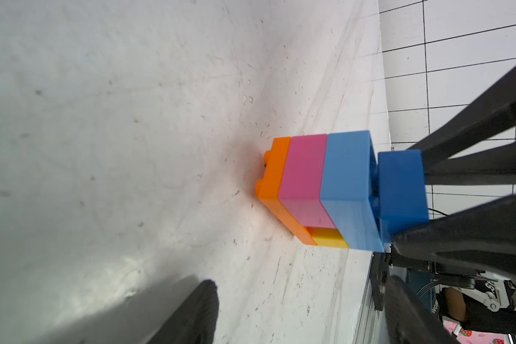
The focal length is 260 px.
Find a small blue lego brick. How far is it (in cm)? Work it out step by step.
Location: (402, 191)
Edges: (399, 151), (404, 229)
Apparent size = √((404 − 399)² + (229 − 151)²) = 78 px
Physical size ≈ 3.3 cm
Distance = focal length × physical size / apparent size = 260 × 3.3 / 78 = 11.0 cm
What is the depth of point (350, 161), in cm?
11.1
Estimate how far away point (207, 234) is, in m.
0.096
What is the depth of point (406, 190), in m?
0.111
